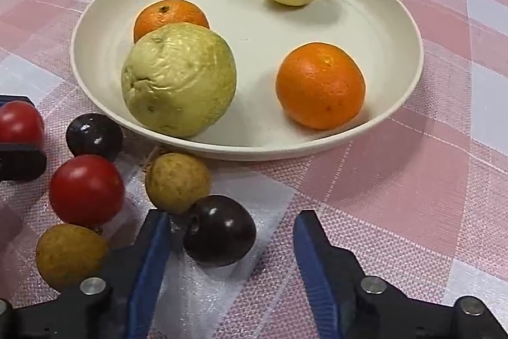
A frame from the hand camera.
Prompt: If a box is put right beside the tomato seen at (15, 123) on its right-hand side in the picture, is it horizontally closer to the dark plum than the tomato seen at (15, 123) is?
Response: Yes

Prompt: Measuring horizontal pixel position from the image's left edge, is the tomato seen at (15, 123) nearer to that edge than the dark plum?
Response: Yes

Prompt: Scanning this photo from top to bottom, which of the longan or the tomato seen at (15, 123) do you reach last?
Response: The longan

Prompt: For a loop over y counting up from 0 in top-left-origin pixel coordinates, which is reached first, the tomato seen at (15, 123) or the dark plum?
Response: The tomato

